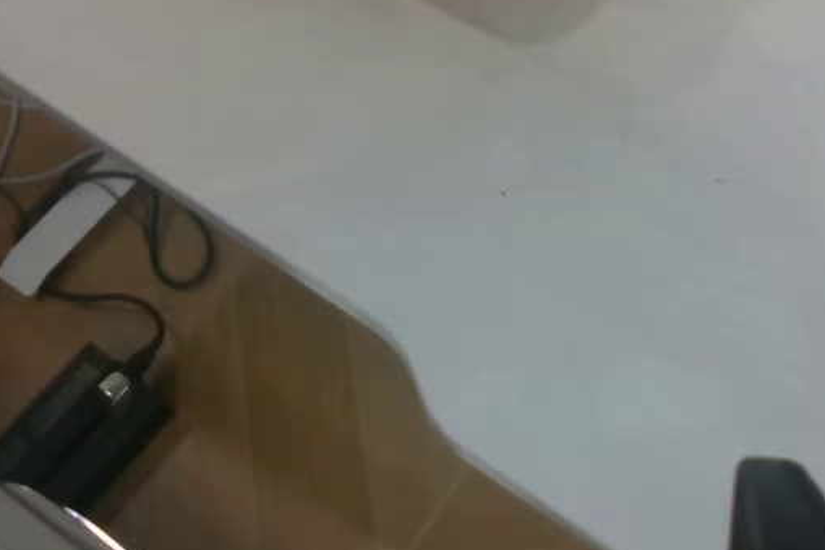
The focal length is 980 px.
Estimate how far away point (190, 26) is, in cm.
48.8
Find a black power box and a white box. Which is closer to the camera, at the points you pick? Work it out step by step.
Black power box: pixel (85, 408), depth ≈ 122.1 cm
White box: pixel (51, 237), depth ≈ 134.8 cm
Depths: 122.1 < 134.8
Closer: black power box
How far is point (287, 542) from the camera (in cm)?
124.1
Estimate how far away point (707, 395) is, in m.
0.431
